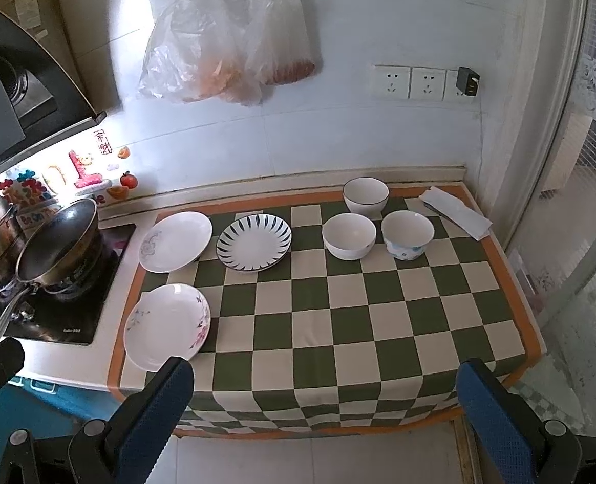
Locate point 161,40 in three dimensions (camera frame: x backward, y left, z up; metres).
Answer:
(-0.478, 0.269, 0.390)

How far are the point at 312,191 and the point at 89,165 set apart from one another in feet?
2.274

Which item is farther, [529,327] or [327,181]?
[327,181]

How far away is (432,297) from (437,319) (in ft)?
0.169

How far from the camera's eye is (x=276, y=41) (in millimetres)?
534

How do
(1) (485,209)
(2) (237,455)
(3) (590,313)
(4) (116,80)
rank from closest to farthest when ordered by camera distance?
(3) (590,313)
(4) (116,80)
(1) (485,209)
(2) (237,455)

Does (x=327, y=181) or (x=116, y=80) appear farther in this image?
(x=327, y=181)

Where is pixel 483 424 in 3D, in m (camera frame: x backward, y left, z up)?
(-0.075, -0.057, -0.056)

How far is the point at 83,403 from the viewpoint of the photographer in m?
0.703

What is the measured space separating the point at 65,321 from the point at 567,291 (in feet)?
4.139

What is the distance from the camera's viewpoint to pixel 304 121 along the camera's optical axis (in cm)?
75.6

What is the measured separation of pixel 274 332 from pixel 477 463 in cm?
105.3

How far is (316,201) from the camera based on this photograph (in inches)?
33.41

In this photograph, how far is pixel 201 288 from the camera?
691 millimetres

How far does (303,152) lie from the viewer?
2.706 feet

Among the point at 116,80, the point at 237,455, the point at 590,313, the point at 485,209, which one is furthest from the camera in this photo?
the point at 237,455

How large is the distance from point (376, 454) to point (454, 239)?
2.955 ft

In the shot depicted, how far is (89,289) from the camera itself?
0.729 meters

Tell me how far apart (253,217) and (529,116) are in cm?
72.5

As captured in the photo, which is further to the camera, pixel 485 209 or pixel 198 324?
pixel 485 209

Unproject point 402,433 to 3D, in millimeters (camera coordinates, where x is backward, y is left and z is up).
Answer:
(-1061, -412, -769)

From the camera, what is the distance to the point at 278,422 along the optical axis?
0.631 m

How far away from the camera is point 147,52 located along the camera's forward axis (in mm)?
503
